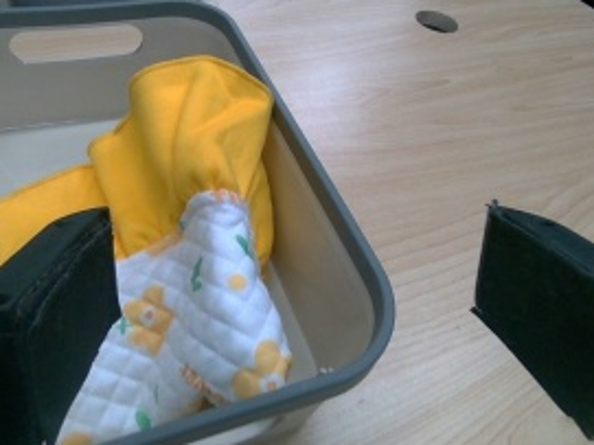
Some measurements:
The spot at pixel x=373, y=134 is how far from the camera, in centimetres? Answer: 39.5 cm.
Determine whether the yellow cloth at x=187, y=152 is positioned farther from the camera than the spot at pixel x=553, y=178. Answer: No.
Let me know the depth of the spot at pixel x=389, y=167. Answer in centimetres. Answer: 37.3 cm.
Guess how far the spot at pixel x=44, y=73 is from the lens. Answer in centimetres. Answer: 29.8 cm.
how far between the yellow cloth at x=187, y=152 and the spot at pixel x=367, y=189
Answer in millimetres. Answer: 178 mm.
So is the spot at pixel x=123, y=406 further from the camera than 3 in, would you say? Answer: Yes.
